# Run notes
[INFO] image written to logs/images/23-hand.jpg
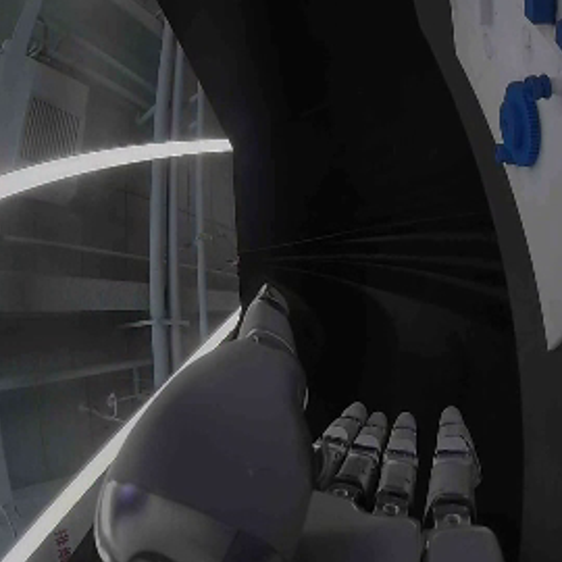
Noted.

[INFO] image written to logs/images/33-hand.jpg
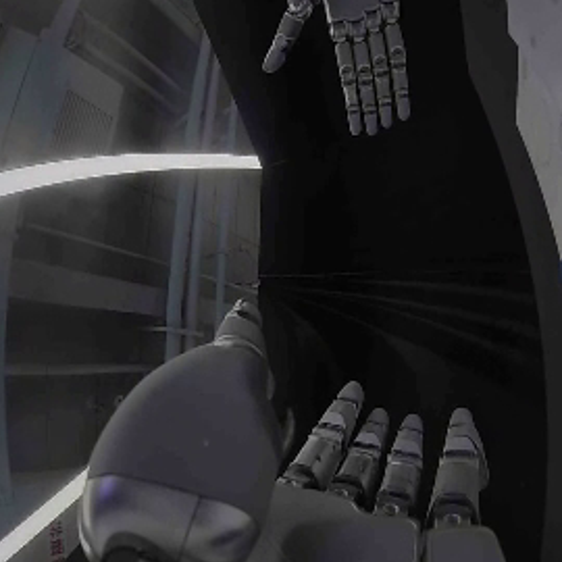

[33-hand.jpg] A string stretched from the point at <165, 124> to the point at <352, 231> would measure 6.6 ft.
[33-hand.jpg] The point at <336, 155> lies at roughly 4.1 ft from the camera.
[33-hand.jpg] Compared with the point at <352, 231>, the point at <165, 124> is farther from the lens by 3.6 ft.
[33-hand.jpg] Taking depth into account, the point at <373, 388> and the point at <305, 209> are 2.6 ft apart.
